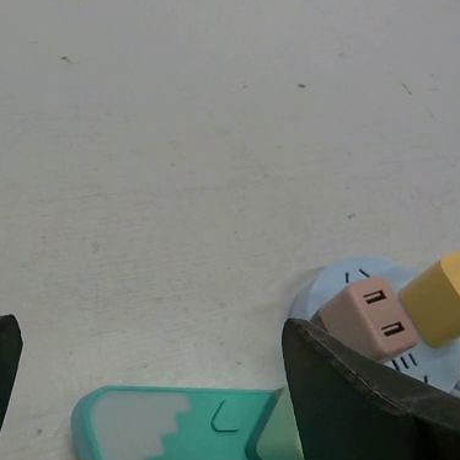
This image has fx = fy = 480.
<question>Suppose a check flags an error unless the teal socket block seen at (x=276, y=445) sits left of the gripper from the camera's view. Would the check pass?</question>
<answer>no</answer>
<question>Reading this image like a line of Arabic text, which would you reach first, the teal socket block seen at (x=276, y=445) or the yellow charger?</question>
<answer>the yellow charger</answer>
